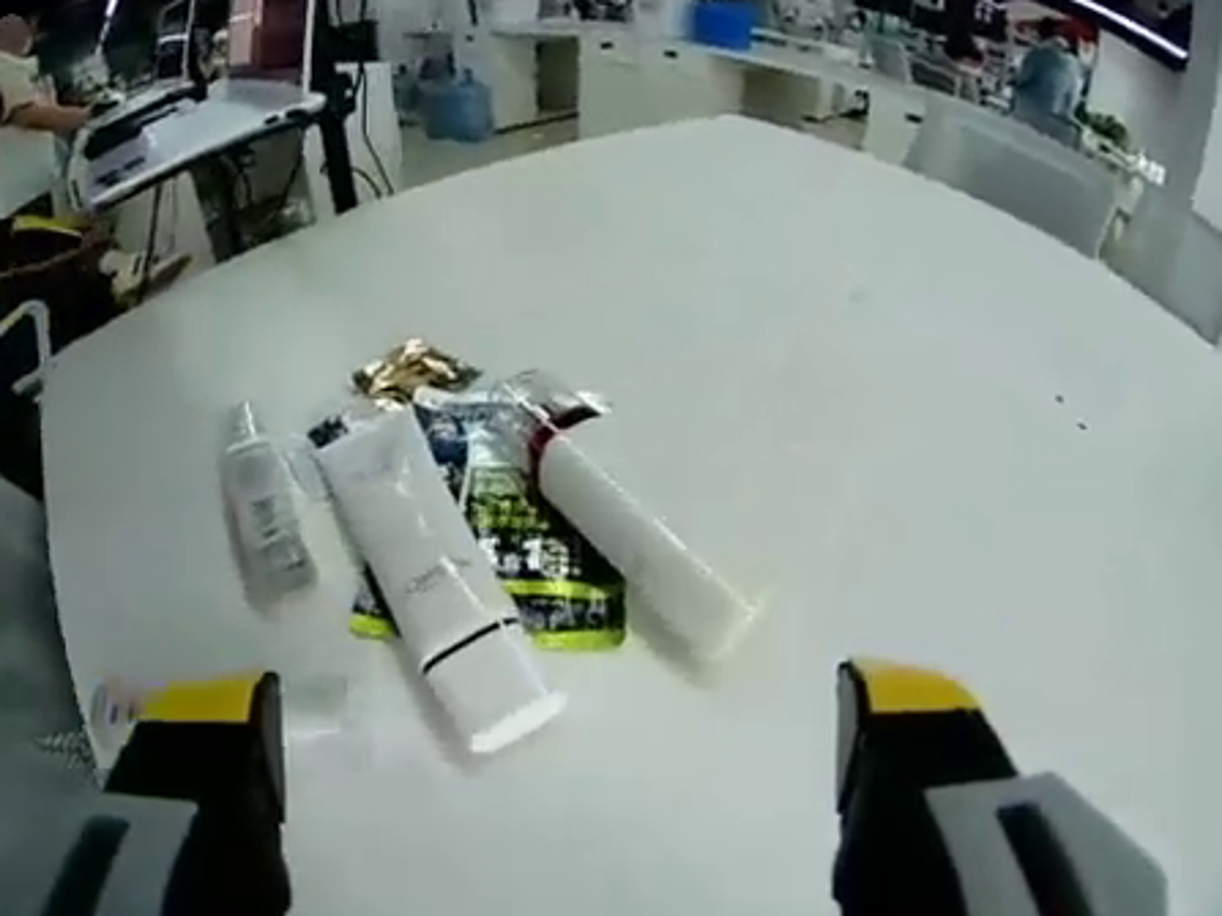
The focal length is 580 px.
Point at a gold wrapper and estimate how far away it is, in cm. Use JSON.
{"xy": [389, 378], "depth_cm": 35.4}
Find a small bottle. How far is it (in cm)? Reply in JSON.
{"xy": [255, 479], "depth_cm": 25.3}
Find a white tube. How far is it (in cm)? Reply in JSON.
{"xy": [457, 622], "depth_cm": 19.8}
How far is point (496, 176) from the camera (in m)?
0.653
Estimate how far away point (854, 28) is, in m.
3.691
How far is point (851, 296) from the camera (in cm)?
43.6
